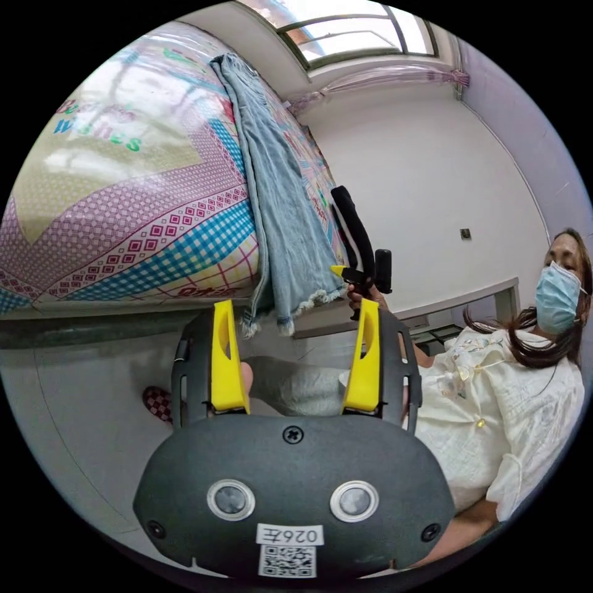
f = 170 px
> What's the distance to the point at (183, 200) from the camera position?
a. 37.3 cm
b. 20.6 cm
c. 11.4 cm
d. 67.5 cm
c. 11.4 cm
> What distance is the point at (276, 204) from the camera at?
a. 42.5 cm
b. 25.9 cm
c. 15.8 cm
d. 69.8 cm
b. 25.9 cm
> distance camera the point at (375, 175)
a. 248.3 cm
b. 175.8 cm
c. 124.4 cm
c. 124.4 cm
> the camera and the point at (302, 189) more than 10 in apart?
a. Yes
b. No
a. Yes
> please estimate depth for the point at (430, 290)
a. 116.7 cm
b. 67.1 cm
a. 116.7 cm
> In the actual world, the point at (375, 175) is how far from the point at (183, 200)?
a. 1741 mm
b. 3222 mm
a. 1741 mm
